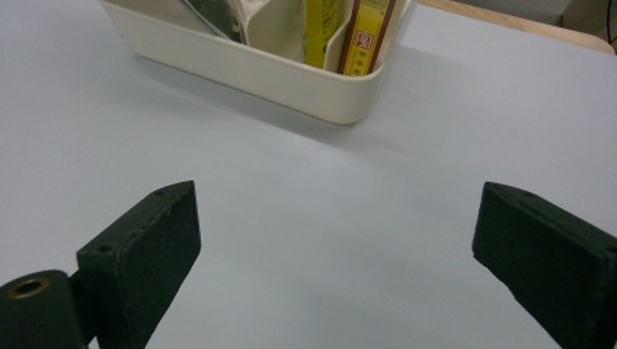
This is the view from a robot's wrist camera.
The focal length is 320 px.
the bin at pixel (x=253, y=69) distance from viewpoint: 21 cm
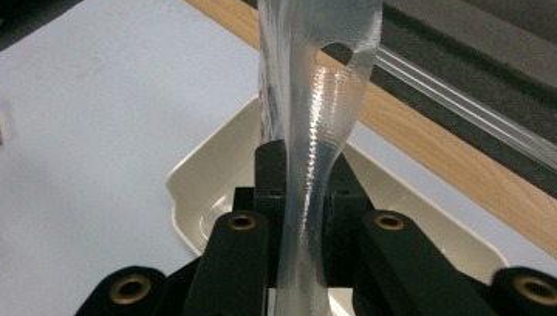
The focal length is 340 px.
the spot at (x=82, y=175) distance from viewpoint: 36 cm
